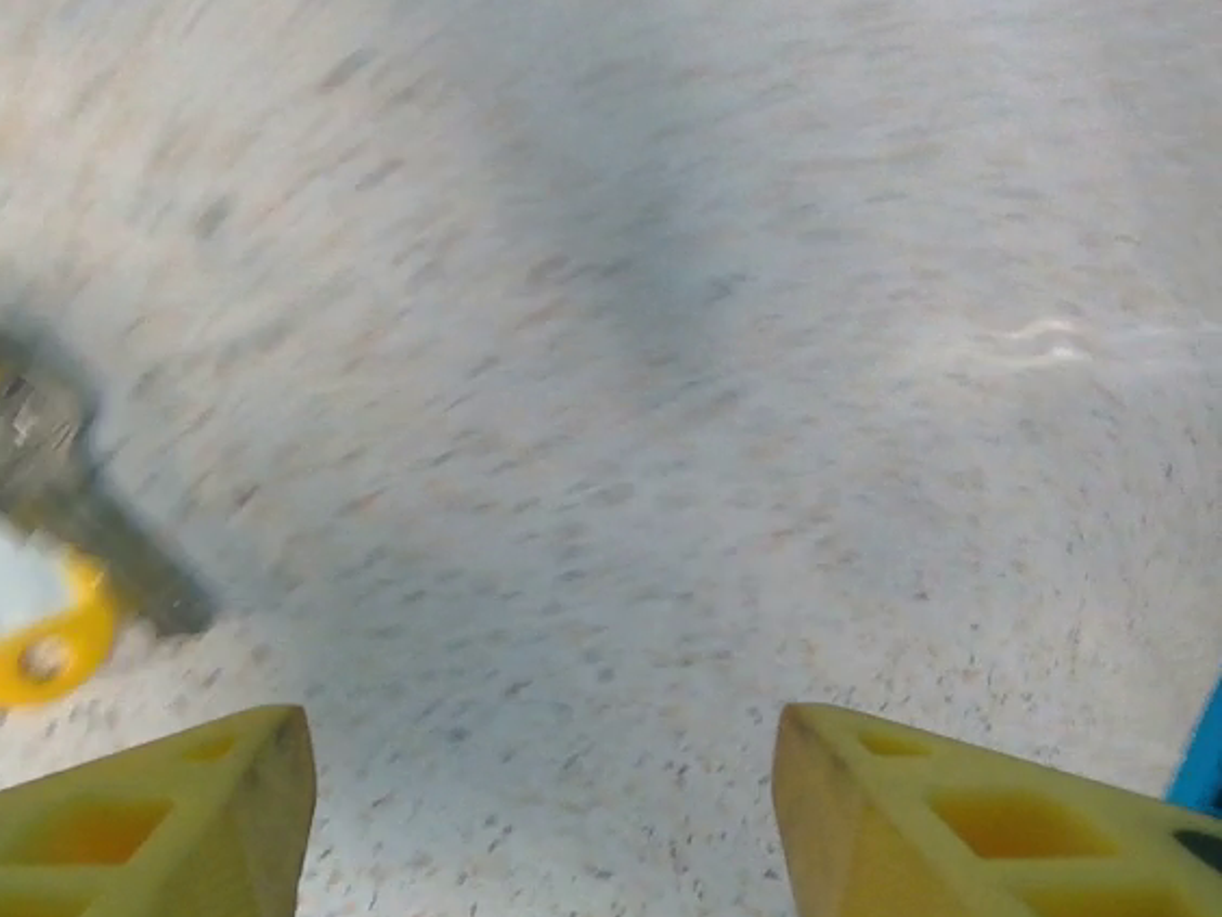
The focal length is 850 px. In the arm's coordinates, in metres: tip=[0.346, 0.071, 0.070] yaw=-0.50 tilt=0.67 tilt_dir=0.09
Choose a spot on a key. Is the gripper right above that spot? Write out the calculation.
Key: pixel (11, 456)
Where the gripper would land: (350, 611)
Offset right in the picture ≈ -0.047 m
Offset up in the picture ≈ 0.030 m
Picture right, in the arm's axes = (cos(yaw), sin(yaw)) = (cos(-0.50), sin(-0.50)) = (0.878, -0.479)
Picture up, in the arm's axes = (-sin(yaw), cos(yaw)) = (0.479, 0.878)
Move = offset right × picture right + offset up × picture up = -0.047 × (0.878, -0.479) + 0.030 × (0.479, 0.878) = (-0.027, 0.049) m
New position = tip + move = (0.346, 0.071) + (-0.027, 0.049) = (0.319, 0.120) m
Distance to move = √((-0.027)² + 0.049²) = 0.056 m
Lined up (within 0.02 m)? 0.056 ≥ 0.02, so no
